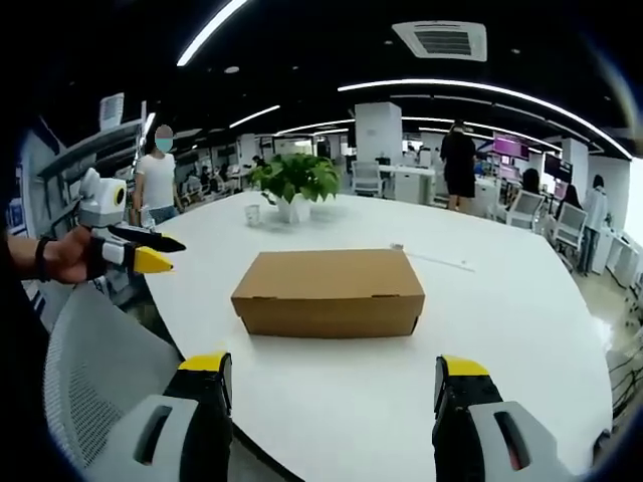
Seen from the camera, pixel [271, 104] lies further off than pixel [475, 375] by about one hundred sixty-five inches.
Looking through the camera, pixel [282, 337] is about fourteen inches away.
Judging by eye, pixel [243, 113] is one hundred seventy-four inches from the camera.
In camera coordinates, pixel [378, 346] has a depth of twelve inches.
